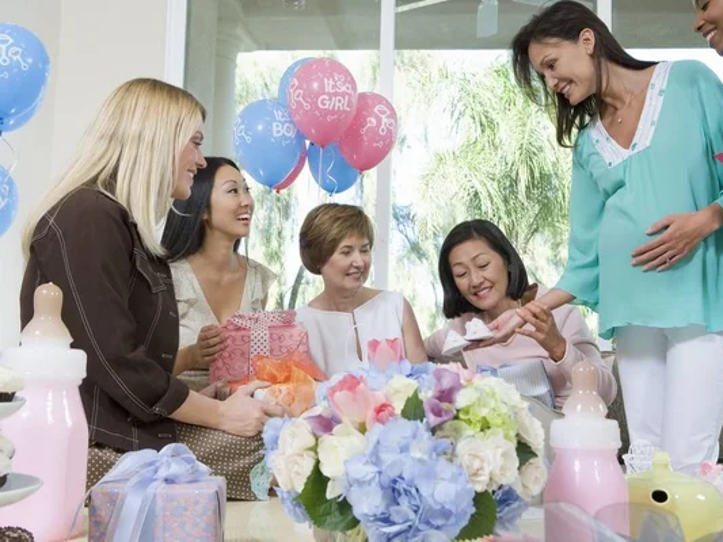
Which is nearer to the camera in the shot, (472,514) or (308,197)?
(472,514)

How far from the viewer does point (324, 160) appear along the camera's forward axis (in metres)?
3.46

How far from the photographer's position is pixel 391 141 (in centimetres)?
340

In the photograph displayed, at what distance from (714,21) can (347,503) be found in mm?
1466

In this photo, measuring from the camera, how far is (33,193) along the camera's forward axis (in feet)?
13.7

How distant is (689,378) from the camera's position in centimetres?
186

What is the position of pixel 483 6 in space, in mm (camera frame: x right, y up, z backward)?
(619, 1345, -4495)

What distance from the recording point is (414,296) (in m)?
4.24

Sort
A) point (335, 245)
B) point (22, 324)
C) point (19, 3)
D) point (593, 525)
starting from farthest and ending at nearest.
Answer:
point (19, 3)
point (335, 245)
point (22, 324)
point (593, 525)

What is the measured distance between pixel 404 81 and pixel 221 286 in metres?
1.93

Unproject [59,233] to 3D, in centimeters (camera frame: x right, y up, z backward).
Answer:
(-54, 7, -160)

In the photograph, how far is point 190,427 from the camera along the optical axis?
191cm

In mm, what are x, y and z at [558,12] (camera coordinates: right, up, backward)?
(466, 612, -2097)

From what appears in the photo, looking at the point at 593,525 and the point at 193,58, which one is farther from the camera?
the point at 193,58

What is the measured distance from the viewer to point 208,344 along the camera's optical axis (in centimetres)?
246

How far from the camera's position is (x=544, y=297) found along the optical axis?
2.22 m

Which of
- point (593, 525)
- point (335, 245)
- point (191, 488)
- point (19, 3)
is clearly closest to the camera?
point (593, 525)

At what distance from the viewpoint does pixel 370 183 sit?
4.29m

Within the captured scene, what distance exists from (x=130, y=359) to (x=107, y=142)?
52cm

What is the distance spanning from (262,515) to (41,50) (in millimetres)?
1897

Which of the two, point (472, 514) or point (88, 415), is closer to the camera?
point (472, 514)

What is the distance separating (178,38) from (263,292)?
6.50ft

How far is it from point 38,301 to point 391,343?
0.48 m
